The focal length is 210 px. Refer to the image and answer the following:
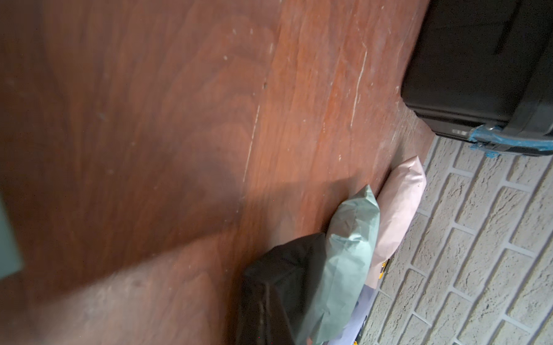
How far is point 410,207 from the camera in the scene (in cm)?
29.2

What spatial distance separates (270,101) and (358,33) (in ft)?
0.286

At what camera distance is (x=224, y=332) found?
0.441ft

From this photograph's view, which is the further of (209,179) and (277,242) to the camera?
(277,242)

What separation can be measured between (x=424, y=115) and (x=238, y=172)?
303 mm

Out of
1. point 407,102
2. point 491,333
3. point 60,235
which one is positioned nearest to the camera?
point 60,235

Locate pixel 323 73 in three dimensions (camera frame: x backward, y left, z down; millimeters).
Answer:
(-128, -28, -56)

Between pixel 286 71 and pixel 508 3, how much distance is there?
21.1 cm

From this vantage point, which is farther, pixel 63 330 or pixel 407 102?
pixel 407 102

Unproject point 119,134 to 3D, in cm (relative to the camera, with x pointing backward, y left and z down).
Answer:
(-6.2, 4.8, -1.1)

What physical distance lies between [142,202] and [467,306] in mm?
734

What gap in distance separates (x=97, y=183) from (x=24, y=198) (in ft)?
0.049

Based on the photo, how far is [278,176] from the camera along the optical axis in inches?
4.95

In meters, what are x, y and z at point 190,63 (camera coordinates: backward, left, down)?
(-0.071, 0.030, -0.035)

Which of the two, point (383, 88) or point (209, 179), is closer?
point (209, 179)

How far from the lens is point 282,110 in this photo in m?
0.112

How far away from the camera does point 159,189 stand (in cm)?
7.6

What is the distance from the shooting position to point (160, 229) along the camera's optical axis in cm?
8.1

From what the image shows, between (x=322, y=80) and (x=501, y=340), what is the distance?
71.4 centimetres

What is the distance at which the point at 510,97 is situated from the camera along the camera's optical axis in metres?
0.179

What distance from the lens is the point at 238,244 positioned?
4.63 inches

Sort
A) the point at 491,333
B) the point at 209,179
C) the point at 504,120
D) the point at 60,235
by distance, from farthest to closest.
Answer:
the point at 491,333 > the point at 504,120 > the point at 209,179 > the point at 60,235

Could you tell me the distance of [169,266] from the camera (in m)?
0.089
